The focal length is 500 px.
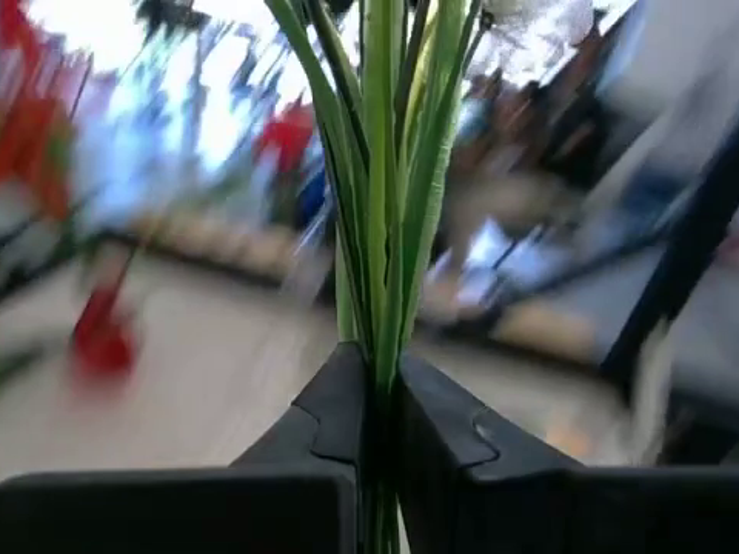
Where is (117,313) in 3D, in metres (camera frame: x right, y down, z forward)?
(-0.249, 0.036, 0.472)

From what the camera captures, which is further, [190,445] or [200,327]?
[200,327]

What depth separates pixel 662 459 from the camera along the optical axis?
595 millimetres

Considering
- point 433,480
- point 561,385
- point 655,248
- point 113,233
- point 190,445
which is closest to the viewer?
point 433,480

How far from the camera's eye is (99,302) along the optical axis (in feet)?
1.49

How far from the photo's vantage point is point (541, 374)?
674mm

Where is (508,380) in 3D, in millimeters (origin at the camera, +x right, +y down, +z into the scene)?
(175, 132, 647)

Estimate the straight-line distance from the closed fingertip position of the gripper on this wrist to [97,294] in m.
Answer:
0.43

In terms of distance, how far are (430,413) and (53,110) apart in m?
0.44

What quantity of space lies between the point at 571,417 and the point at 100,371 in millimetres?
529

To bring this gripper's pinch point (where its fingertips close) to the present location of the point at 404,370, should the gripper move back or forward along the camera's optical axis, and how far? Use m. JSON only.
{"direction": "back", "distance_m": 0.019}

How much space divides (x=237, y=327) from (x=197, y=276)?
0.14 metres

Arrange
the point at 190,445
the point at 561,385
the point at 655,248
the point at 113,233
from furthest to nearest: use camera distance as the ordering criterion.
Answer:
the point at 113,233 > the point at 561,385 > the point at 655,248 > the point at 190,445

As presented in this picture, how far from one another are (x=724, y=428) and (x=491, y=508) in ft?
2.49

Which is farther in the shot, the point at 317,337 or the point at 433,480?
the point at 317,337

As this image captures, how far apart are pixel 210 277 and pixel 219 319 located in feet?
0.33

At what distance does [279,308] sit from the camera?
0.68 m

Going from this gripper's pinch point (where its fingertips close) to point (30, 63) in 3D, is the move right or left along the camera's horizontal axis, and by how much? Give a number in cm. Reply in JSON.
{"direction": "left", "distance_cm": 27.2}

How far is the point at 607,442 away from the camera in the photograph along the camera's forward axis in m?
0.58

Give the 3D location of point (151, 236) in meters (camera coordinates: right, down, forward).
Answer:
(-0.345, -0.064, 0.761)

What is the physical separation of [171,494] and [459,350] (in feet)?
2.16

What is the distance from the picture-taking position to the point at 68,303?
58.2cm

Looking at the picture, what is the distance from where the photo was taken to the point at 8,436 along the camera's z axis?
15.86 inches

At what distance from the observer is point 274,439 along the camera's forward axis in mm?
64

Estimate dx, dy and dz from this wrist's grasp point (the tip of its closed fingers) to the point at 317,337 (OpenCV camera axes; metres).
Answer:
(-0.069, 0.058, 0.527)

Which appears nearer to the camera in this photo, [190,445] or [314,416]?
[314,416]

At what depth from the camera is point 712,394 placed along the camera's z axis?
27.25 inches
